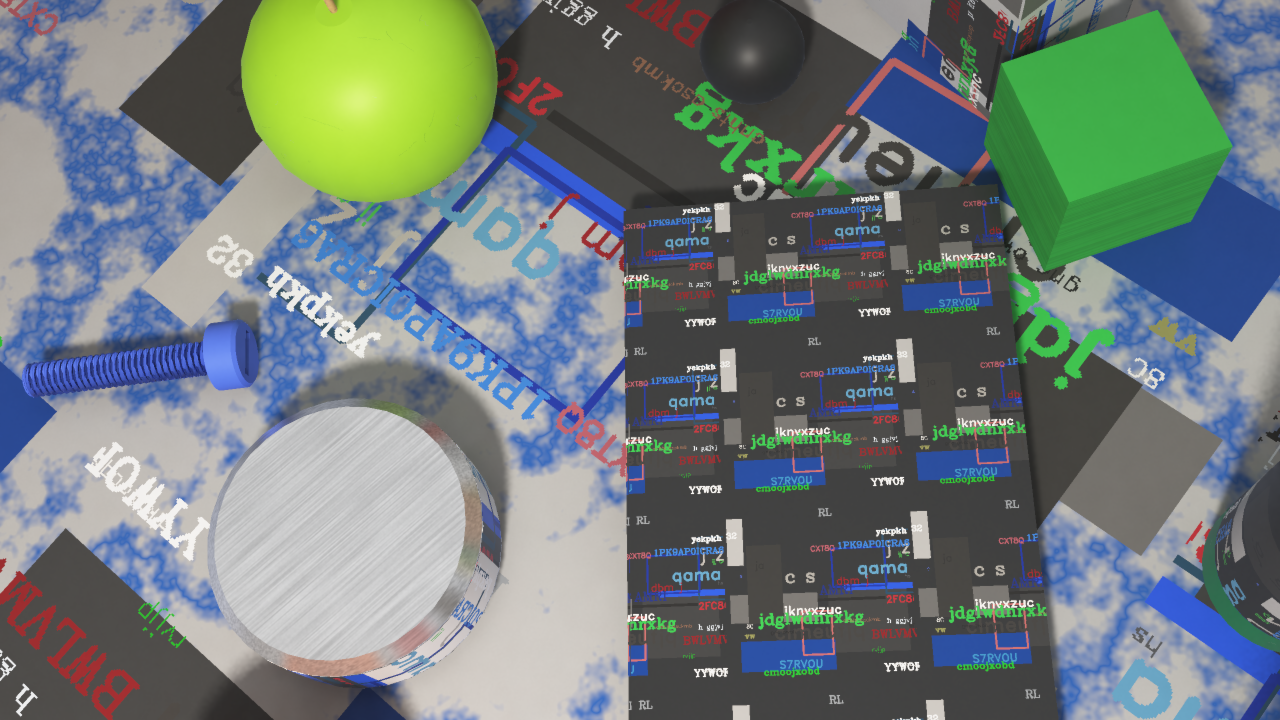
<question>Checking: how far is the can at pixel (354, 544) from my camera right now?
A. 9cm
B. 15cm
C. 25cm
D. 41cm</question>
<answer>D. 41cm</answer>
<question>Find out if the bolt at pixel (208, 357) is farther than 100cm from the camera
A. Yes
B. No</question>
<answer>B. No</answer>
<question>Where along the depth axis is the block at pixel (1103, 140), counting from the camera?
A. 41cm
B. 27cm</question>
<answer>A. 41cm</answer>
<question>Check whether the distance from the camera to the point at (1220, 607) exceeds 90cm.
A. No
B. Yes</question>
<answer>A. No</answer>
